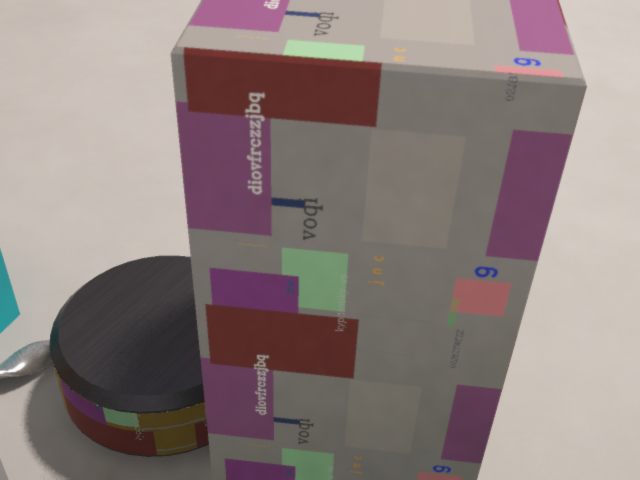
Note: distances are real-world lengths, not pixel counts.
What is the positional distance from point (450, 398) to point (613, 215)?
0.301 meters

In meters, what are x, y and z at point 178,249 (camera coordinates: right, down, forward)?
(-0.072, 0.005, 0.392)

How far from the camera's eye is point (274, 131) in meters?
0.124

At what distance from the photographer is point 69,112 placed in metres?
0.492

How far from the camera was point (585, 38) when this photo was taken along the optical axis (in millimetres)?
602

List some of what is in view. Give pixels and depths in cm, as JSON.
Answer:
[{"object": "can", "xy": [133, 358], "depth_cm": 28.9}]

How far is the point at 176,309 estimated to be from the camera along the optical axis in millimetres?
310

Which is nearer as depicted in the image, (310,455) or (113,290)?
(310,455)

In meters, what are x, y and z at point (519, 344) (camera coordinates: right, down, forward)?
(0.090, 0.047, 0.349)

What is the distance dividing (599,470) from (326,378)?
0.606ft

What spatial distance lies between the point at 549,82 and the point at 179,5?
1.836 feet

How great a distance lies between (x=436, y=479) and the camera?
178mm

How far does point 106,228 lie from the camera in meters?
0.403

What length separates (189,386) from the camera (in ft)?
0.917

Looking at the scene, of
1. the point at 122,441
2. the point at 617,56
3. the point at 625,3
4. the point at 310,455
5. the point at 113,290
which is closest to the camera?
the point at 310,455

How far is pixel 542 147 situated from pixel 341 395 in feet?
0.232

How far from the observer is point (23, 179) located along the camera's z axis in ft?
1.426

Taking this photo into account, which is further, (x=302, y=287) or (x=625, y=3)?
(x=625, y=3)
